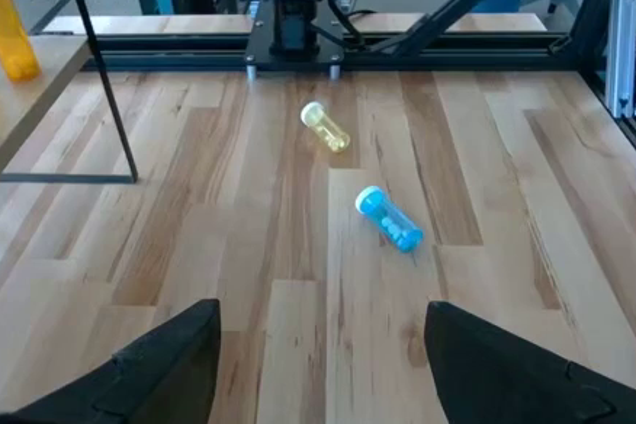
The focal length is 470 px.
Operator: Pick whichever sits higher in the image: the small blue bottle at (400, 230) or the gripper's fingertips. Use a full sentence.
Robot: The small blue bottle at (400, 230) is higher in the image.
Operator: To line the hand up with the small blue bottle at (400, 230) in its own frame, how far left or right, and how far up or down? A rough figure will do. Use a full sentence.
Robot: The alignment correction needed for the small blue bottle at (400, 230) in the gripper's frame is 83mm right and 71mm down.
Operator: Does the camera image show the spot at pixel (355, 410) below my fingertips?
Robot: Yes.
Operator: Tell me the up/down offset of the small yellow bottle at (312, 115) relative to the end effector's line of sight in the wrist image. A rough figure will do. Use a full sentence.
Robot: On the wrist cam picture, the small yellow bottle at (312, 115) is away from where the fingers aim, vertically, by 11mm up.
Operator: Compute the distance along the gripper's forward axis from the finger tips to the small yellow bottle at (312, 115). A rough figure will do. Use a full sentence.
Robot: Projected onto the approach axis, the distance from the fingertips to the small yellow bottle at (312, 115) comes to 430mm.
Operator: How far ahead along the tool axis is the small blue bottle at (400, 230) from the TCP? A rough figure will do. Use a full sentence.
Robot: The gripper's remaining advance to be level with the small blue bottle at (400, 230) is 282mm.
